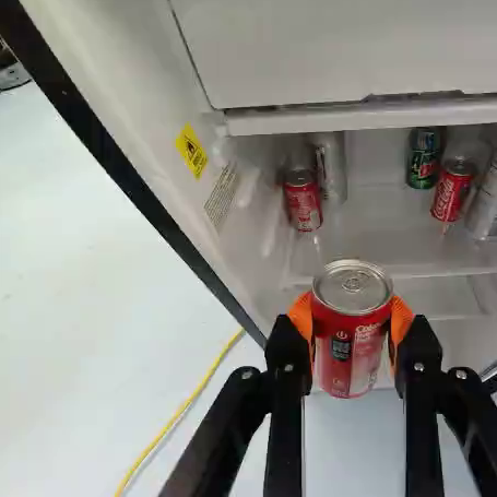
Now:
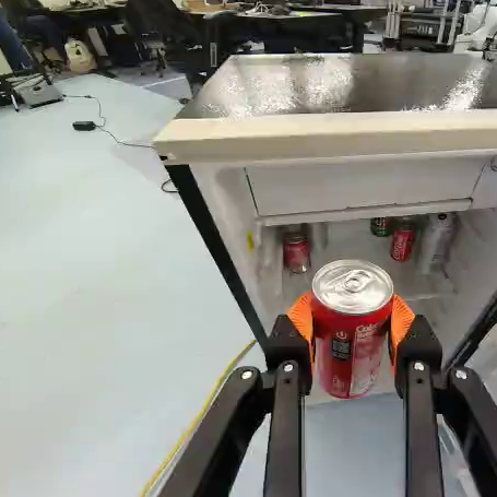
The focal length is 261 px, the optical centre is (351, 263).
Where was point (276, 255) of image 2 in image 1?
[266, 198]
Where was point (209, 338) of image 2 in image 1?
[213, 305]
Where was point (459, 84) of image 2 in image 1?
out of view
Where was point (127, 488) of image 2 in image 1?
[115, 463]
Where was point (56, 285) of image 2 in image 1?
[66, 241]
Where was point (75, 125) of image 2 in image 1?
hidden
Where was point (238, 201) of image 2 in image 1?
[146, 51]
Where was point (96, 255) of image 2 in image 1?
[108, 210]
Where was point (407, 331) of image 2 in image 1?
on the gripper
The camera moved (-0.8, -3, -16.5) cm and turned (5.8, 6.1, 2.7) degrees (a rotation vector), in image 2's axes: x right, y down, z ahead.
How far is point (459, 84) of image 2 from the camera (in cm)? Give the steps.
In image 1: out of view, so can't triangulate
Estimated depth ~ 34.6 cm
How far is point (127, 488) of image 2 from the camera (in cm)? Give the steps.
In image 1: (115, 463)
Lens distortion: too large to triangulate
Estimated depth ~ 63.1 cm
